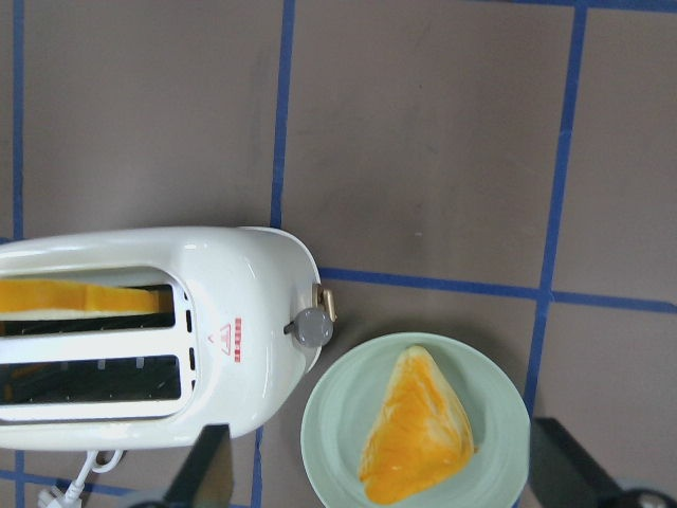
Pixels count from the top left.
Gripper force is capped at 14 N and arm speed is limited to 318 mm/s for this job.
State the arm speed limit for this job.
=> 318 mm/s
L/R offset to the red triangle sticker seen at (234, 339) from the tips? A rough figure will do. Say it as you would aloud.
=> left: seven centimetres
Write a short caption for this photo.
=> Toaster and plate on a tiled surface
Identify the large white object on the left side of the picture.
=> It is a white toaster with two long slots.
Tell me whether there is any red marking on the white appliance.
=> Yes, there is red marking on top of it near one end.
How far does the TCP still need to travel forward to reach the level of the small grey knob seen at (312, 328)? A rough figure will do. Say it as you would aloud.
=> fourteen centimetres
